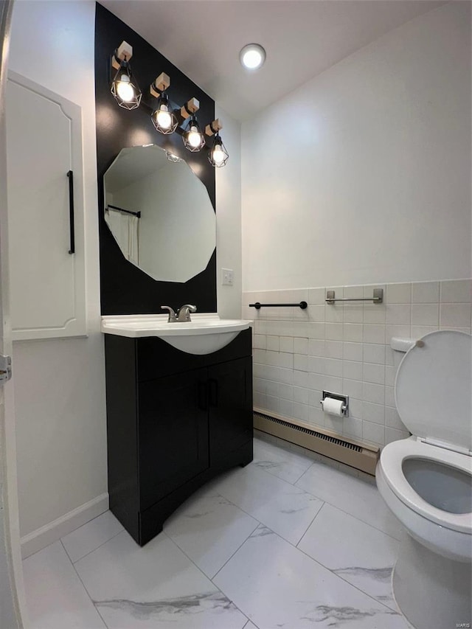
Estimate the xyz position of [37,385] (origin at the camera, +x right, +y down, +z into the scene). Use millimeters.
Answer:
(-808, 288, 1029)

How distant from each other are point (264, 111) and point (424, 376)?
6.45ft

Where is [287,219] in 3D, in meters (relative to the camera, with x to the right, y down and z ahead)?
(0.35, -0.65, 1.72)

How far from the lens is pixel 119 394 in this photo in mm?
1109

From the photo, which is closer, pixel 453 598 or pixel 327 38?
pixel 453 598

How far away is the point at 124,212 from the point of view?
1.31 m

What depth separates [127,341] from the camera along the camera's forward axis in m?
1.05

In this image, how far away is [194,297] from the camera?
1.67 metres

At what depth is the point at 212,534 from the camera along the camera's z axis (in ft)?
3.58

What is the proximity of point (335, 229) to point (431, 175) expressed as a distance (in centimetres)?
48

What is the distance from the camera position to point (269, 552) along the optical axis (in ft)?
3.30

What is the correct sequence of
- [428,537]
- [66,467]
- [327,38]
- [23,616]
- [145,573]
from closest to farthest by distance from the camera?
[23,616]
[428,537]
[145,573]
[66,467]
[327,38]

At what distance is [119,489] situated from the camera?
1139 millimetres

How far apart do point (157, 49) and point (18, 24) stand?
0.71 meters

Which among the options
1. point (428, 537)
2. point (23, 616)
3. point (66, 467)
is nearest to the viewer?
point (23, 616)

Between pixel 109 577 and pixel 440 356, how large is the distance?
155 centimetres

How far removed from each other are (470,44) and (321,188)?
0.79 metres

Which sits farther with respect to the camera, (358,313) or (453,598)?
(358,313)

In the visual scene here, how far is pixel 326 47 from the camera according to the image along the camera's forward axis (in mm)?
1392

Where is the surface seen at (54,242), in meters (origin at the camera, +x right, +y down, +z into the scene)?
(-0.75, -0.30, 1.05)

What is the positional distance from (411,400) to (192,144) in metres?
1.82

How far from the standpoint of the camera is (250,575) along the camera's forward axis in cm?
92

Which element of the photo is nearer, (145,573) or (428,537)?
(428,537)
